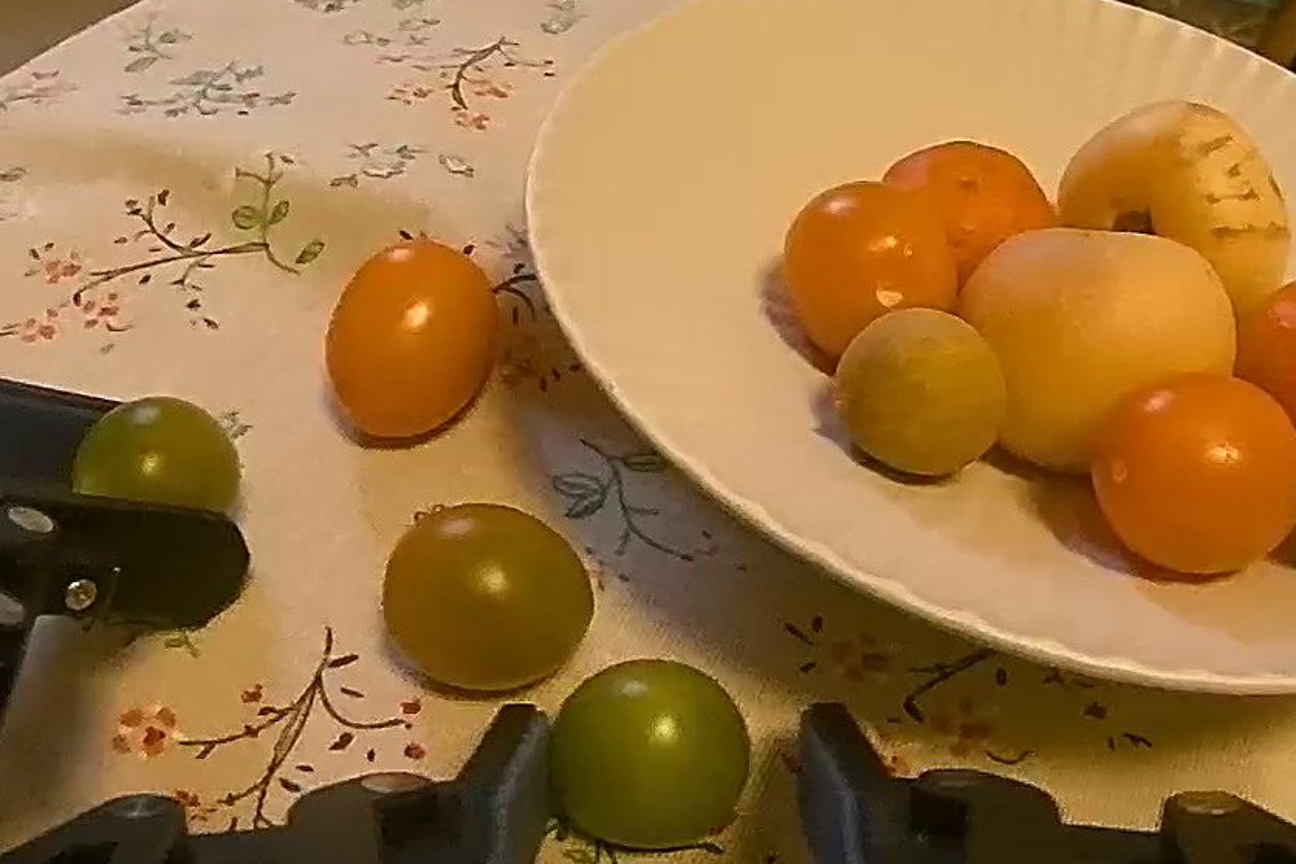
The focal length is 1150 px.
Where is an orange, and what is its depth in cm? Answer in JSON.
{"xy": [1202, 471], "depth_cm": 15.2}
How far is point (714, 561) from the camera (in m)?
0.20
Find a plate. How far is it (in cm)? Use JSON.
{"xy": [668, 178], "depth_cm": 22.1}
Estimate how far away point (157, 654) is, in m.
0.18
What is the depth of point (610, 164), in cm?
21.3
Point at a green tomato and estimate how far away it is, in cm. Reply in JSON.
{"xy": [651, 744], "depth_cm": 15.0}
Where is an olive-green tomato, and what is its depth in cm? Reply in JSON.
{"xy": [152, 451], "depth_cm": 17.2}
